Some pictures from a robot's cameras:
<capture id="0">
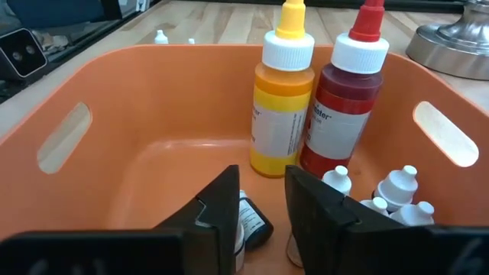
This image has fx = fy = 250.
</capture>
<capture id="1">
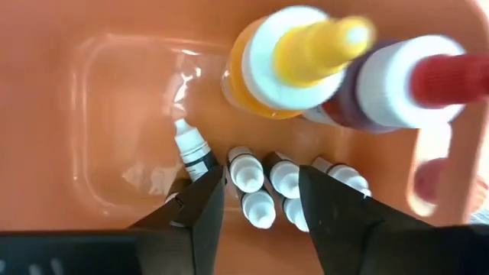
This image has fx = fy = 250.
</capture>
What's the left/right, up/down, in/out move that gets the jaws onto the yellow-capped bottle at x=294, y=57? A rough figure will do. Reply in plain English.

0 cm to the right, 5 cm up and 4 cm back in the gripper frame.

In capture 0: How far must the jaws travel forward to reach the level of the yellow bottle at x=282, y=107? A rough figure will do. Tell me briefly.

4 cm more.

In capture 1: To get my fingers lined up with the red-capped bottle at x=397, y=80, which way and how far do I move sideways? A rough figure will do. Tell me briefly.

3 cm to the right, approximately.

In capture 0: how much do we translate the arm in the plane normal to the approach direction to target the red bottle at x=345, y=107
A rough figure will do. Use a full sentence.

The offset is 5 cm to the right and 2 cm up.

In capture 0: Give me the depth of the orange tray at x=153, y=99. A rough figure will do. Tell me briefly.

Around 18 cm.

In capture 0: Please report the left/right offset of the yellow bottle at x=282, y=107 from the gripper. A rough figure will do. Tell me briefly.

For the yellow bottle at x=282, y=107: 1 cm to the right.

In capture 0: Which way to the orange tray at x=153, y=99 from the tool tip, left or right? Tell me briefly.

Hmm, left.

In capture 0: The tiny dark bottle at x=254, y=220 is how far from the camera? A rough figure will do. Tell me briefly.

Approximately 13 cm.

